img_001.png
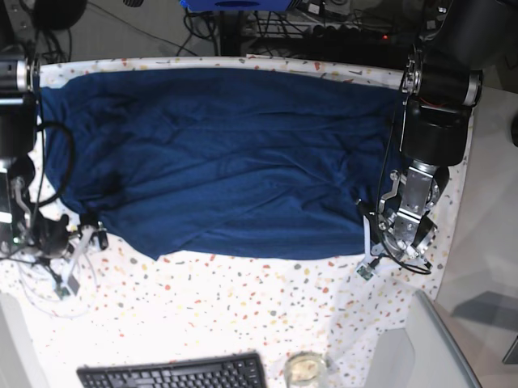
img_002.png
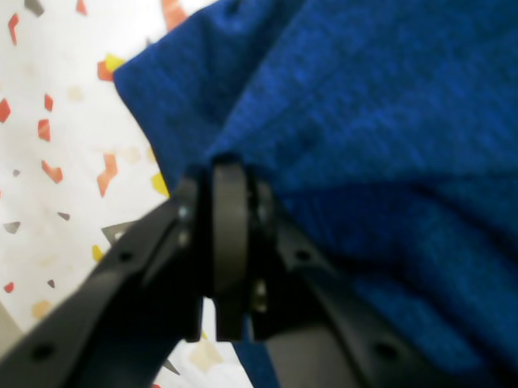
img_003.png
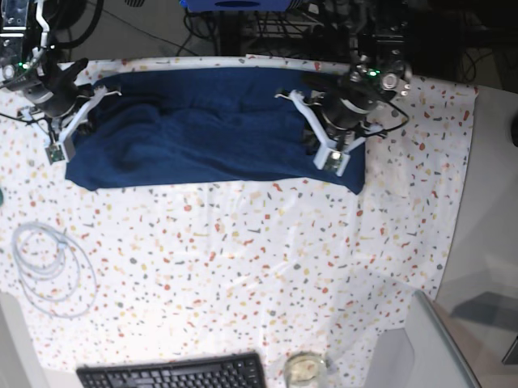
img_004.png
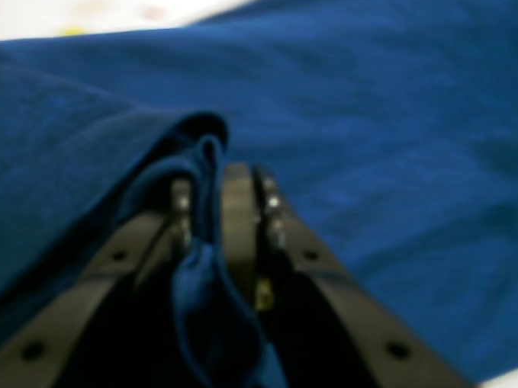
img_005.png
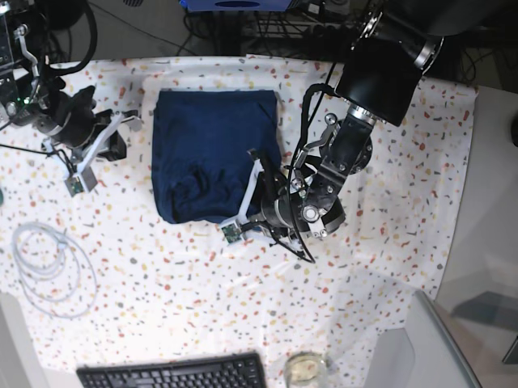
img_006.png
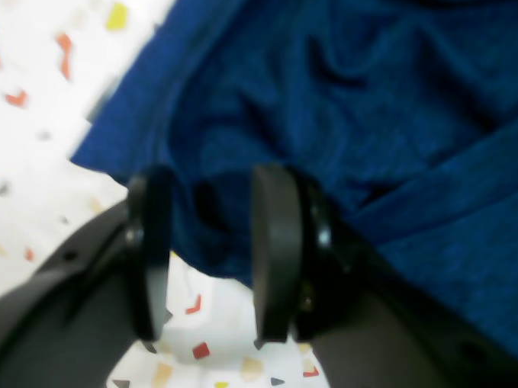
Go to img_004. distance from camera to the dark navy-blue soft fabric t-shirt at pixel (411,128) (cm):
16.9
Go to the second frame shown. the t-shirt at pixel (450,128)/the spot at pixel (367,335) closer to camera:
spot at pixel (367,335)
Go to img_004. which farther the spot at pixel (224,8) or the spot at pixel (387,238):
spot at pixel (224,8)
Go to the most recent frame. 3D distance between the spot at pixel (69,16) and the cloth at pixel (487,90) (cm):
16.4
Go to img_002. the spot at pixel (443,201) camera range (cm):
12.1
